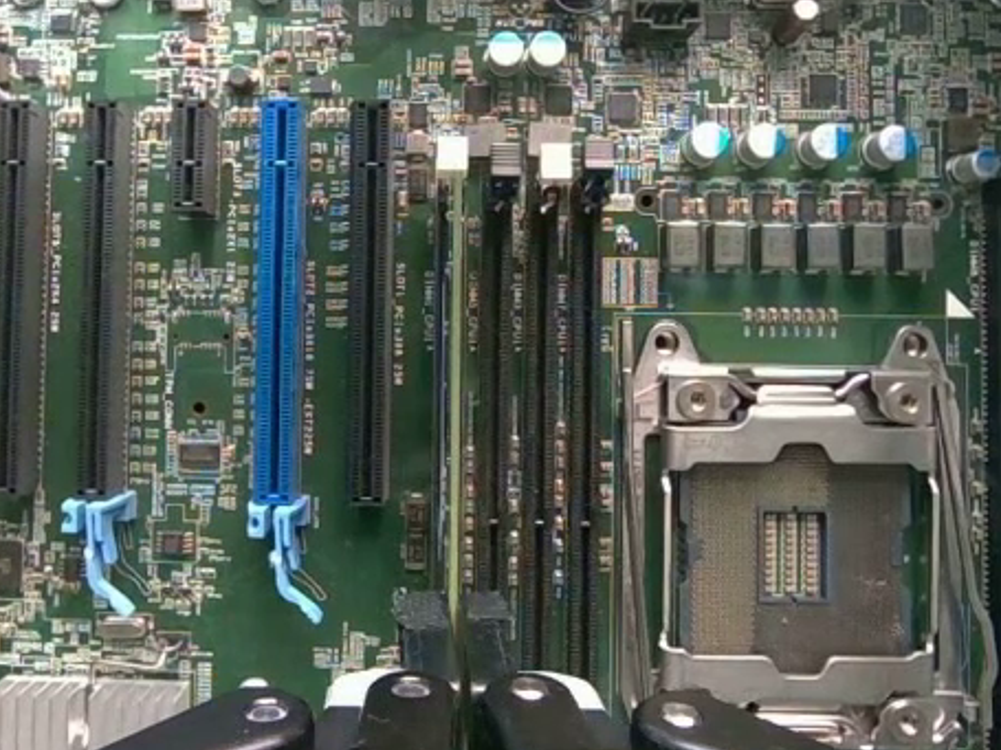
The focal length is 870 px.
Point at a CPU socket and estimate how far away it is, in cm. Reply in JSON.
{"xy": [793, 550], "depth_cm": 19.6}
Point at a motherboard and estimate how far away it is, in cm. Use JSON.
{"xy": [201, 350], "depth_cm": 20.6}
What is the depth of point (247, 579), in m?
0.203
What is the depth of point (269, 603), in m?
0.202
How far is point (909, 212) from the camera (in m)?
0.201
